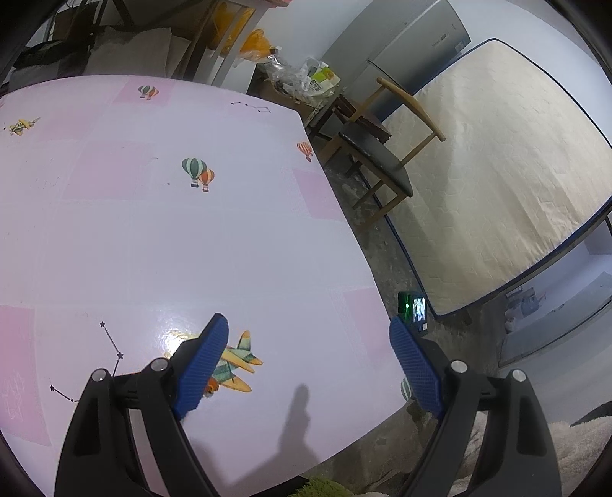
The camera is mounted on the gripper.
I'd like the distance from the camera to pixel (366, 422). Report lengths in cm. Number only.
19.5
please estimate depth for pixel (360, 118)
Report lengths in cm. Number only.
105.9
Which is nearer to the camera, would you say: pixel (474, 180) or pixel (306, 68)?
pixel (474, 180)
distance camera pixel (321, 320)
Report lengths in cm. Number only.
23.3
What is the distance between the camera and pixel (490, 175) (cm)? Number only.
98.5
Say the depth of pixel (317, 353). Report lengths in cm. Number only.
21.1
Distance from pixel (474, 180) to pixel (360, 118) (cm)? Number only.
74.7
